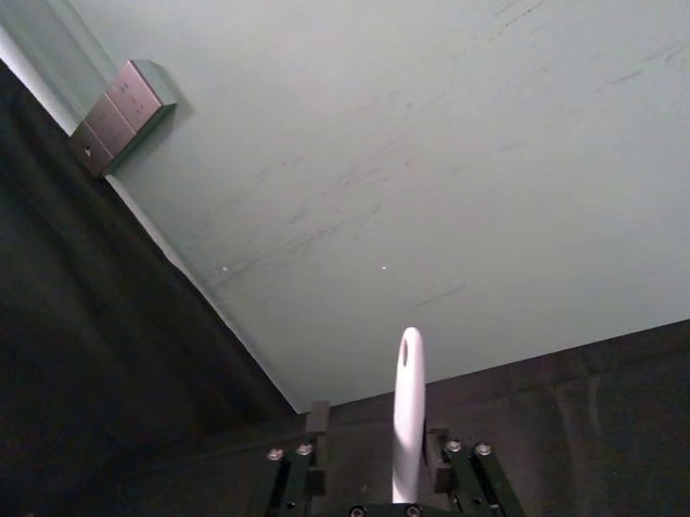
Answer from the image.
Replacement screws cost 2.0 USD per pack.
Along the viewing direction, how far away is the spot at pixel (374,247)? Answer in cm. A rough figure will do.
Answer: 75 centimeters
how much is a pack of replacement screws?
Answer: 2.0 USD
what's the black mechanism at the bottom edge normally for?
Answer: It's a gripper, used for grasping and holding objects.
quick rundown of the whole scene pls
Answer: A pale, scuffed flat surface fills most of the view, with dark fabric along the left and bottom. A brownish, three-section block sits at the surface's left edge. At the bottom, a black gripper is visible with a slim whitish piece that has a hole near its tip.
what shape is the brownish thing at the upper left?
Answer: Long rectangular block
